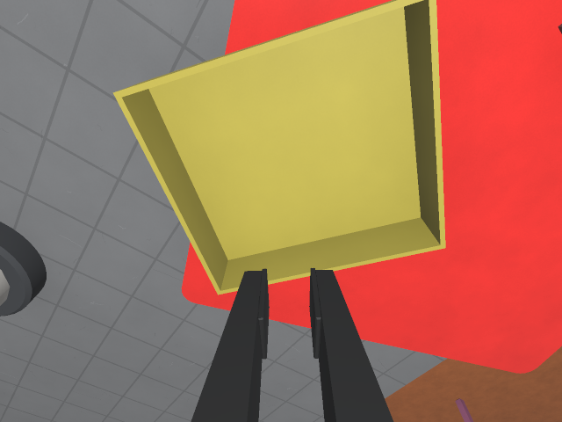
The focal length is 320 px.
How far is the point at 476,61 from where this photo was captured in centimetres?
17.8

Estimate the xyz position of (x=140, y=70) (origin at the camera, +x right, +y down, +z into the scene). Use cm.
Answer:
(-8.0, -8.0, 18.3)

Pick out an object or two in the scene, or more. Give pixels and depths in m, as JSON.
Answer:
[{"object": "tray", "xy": [304, 146], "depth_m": 0.200}]

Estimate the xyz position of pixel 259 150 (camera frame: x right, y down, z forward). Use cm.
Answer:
(-1.4, -3.8, 20.2)

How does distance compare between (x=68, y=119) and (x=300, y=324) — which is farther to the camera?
(x=300, y=324)

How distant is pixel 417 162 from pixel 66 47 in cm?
21.6

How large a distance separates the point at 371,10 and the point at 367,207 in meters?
0.121

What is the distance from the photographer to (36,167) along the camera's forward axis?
0.214 m

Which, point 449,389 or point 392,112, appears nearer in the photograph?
point 392,112

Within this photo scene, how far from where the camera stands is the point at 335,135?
19.7cm

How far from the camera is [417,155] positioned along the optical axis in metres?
0.198

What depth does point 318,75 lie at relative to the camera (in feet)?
0.589

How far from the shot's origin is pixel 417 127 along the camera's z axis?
186 millimetres

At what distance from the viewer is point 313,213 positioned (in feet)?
0.736

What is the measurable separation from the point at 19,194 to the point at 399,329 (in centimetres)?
32.0

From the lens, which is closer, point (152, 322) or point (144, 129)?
point (144, 129)

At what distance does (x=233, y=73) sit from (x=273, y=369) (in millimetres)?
275

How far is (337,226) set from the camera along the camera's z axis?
0.753 feet
